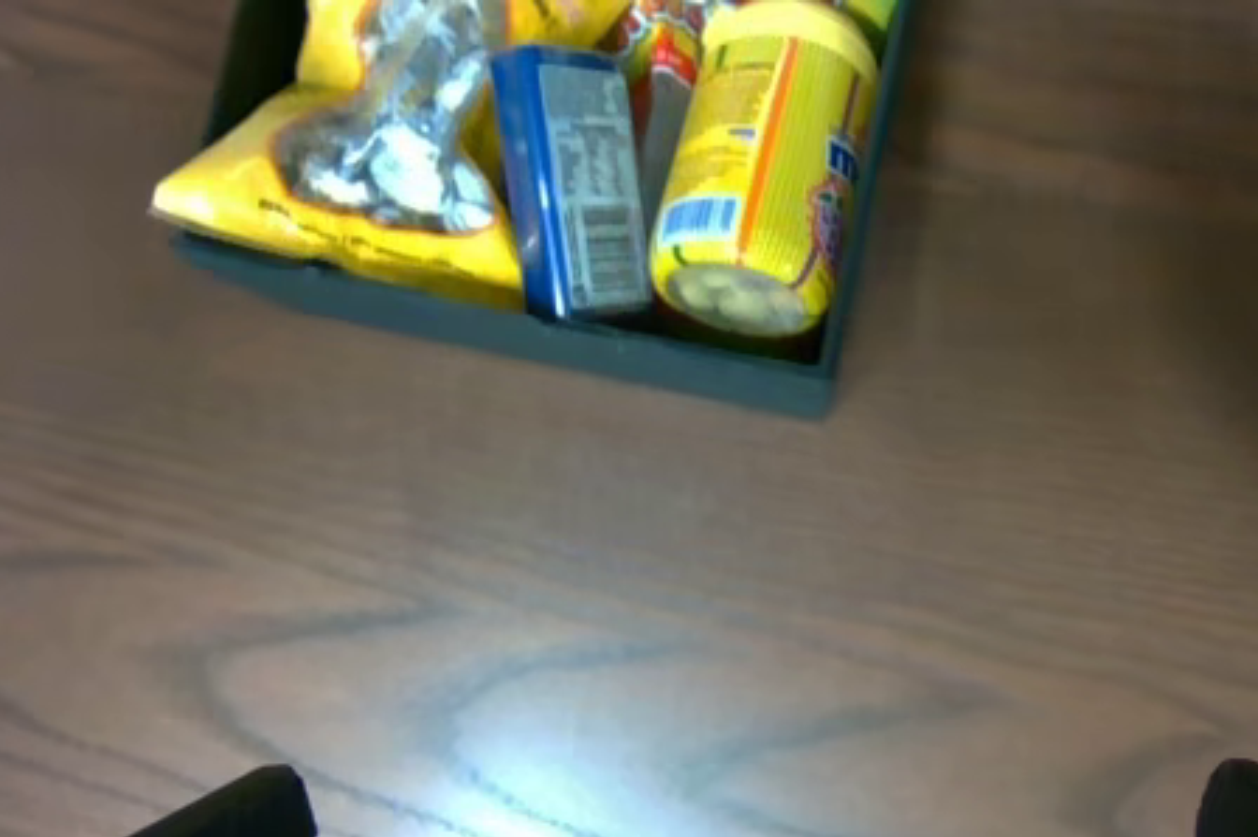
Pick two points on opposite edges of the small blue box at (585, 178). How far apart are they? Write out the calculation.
True span ≈ 3.8 cm
Endpoints: (510, 189), (635, 172)
Span in pixels = √((635 − 510)² + (189 − 172)²) = 126 px
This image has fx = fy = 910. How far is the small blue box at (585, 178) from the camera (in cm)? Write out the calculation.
Distance = focal length × true span / span in pixels = 910 × 3.8 / 126 = 27.4 cm
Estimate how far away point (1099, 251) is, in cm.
32.8
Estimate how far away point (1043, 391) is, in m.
0.326
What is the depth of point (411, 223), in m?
0.266
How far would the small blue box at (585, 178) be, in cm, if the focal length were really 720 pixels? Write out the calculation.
Distance = focal length × true span / span in pixels = 720 × 3.8 / 126 = 21.7 cm
